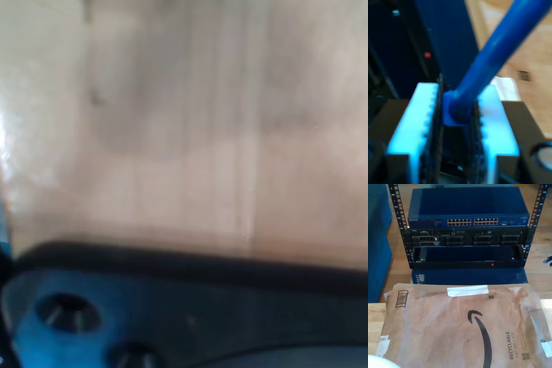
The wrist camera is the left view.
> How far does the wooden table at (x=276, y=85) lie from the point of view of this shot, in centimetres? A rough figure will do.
11 cm
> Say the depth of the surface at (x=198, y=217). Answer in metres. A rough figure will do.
0.13 m
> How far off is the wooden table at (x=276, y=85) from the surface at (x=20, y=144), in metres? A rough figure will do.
0.04 m
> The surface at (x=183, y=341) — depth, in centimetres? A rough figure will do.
14 cm
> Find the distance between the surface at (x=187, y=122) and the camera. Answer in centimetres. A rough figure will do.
11 cm
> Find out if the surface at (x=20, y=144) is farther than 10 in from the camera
Nope
